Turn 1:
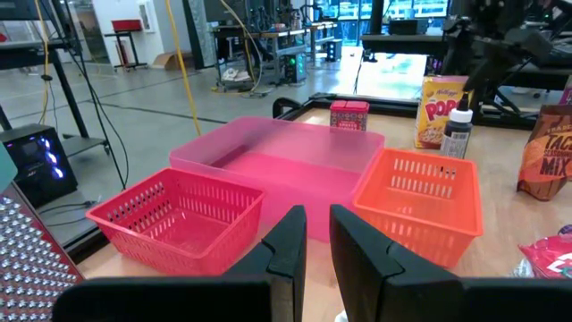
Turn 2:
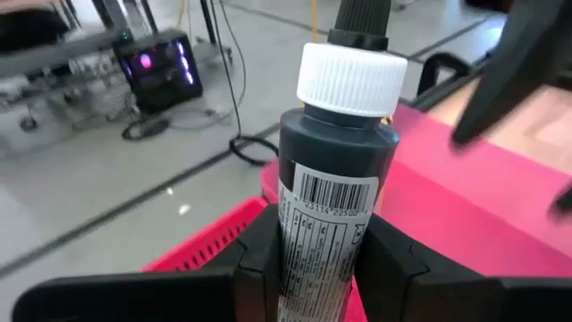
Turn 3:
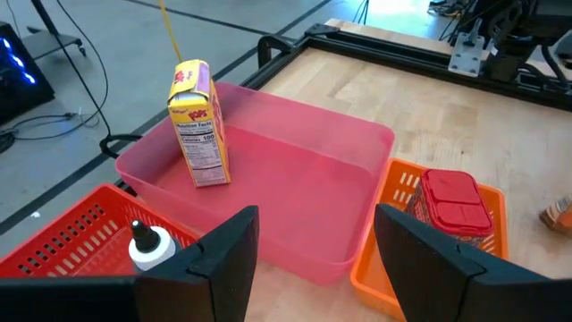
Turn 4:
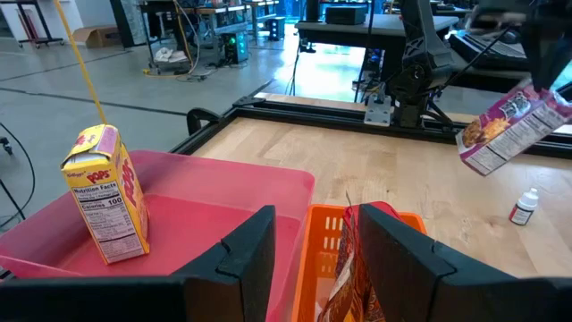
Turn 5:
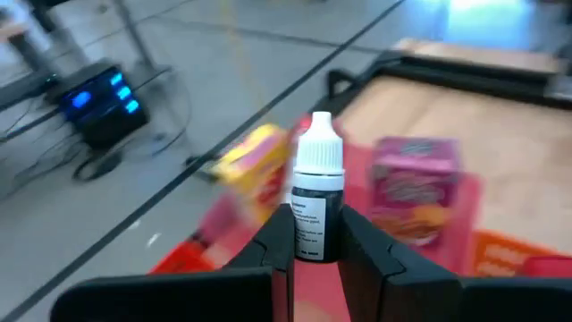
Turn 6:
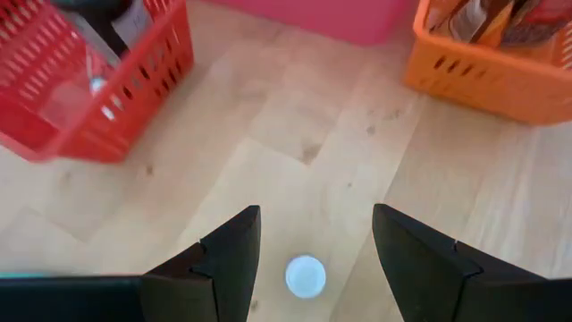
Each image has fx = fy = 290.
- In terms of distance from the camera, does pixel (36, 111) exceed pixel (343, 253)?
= Yes
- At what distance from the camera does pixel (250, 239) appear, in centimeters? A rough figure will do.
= 9
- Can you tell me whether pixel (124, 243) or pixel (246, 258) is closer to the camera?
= pixel (246, 258)
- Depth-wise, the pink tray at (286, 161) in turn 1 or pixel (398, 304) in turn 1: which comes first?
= pixel (398, 304) in turn 1
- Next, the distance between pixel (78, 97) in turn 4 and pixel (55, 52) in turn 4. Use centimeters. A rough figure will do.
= 285
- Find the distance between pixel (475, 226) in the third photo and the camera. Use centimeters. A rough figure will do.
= 22
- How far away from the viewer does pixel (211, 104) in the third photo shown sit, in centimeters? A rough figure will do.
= 29
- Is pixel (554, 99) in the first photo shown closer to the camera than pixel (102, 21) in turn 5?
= Yes
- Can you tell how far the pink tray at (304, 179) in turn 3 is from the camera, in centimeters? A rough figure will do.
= 37
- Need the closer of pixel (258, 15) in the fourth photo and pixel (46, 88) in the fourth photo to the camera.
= pixel (46, 88) in the fourth photo
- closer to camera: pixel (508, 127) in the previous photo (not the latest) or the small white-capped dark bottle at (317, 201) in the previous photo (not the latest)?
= small white-capped dark bottle at (317, 201) in the previous photo (not the latest)
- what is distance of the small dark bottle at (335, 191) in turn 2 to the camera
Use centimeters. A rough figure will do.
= 7
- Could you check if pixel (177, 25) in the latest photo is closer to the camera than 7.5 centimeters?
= No
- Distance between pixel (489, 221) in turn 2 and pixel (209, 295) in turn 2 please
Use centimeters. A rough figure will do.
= 32
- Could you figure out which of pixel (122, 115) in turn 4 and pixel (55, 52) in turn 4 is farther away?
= pixel (55, 52) in turn 4
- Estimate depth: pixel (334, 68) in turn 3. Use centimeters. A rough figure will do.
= 56
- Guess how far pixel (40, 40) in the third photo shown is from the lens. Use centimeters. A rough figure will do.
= 218
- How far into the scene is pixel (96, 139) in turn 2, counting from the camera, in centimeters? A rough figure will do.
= 195
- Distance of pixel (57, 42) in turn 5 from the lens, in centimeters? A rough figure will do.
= 241
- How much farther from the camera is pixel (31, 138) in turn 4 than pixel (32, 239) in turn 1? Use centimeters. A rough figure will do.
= 228
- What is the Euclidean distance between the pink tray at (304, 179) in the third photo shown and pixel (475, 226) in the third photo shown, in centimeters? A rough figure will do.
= 19
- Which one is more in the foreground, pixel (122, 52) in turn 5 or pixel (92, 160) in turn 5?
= pixel (92, 160) in turn 5
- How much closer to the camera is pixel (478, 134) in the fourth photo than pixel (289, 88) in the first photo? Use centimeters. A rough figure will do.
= 401
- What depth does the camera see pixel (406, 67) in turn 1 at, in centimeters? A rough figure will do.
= 448
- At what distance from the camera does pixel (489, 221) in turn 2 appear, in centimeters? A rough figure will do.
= 28
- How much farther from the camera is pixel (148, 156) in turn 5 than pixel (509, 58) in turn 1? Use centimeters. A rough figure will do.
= 150
